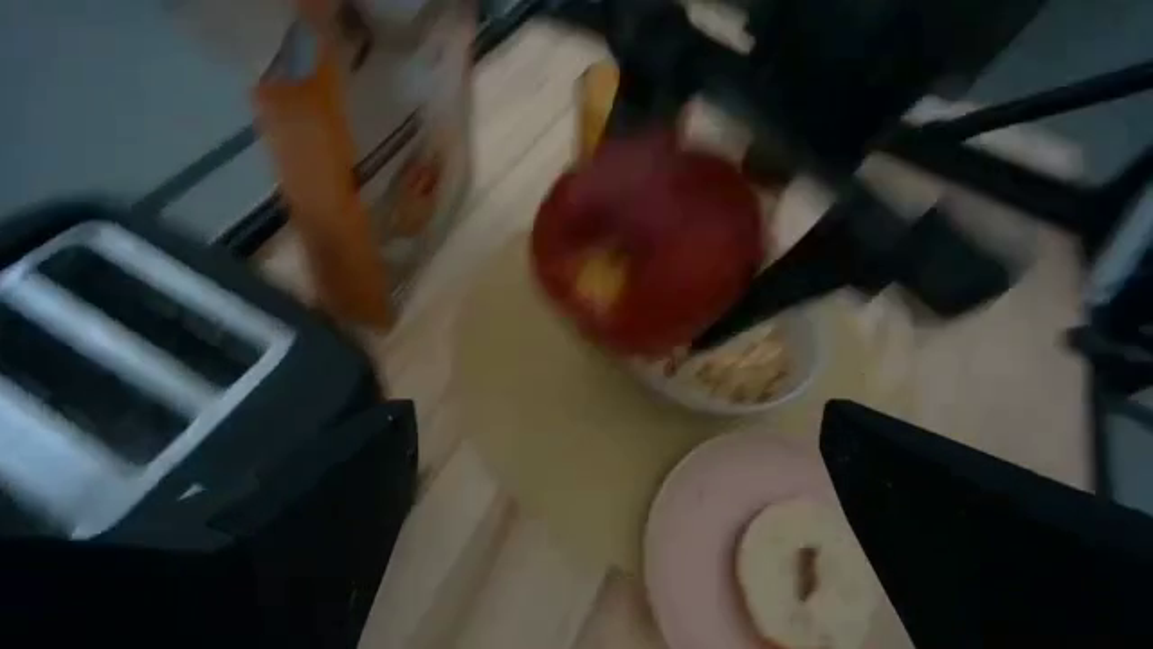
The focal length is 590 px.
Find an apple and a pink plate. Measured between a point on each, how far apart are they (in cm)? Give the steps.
Apple: pixel (645, 226), depth: about 21.7 cm
Pink plate: pixel (743, 471), depth: about 44.3 cm
Offset in the image plane: about 17.6 cm
Depth offset = 44.3 - 21.7 = 22.6 cm
Straight-line distance = sqrt(offset in the image plane^2 + depth offset^2) = sqrt(17.6^2 + 22.6^2) = 28.6 cm
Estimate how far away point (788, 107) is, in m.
0.197
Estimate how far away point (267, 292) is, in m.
0.294
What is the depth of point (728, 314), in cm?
22.8
